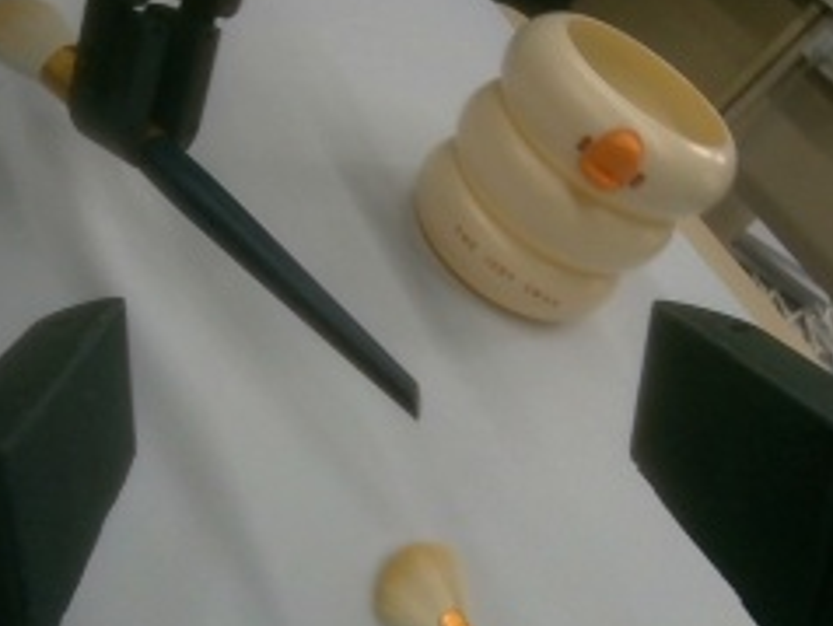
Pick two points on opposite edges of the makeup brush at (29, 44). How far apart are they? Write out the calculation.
Physical size ~ 2.2 cm
Edges: (15, 67), (52, 7)
Apparent size = sqrt((52 - 15)**2 + (67 - 7)**2) = 70 px
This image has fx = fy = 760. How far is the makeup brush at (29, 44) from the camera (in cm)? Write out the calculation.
Distance from the camera = focal length * physical size / apparent size = 760 * 2.2 / 70 = 23.9 cm
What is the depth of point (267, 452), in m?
0.223
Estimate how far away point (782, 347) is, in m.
0.085
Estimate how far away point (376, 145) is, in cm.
36.6
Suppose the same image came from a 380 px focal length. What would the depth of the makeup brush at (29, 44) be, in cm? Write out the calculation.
Distance from the camera = focal length * physical size / apparent size = 380 * 2.2 / 70 = 11.9 cm
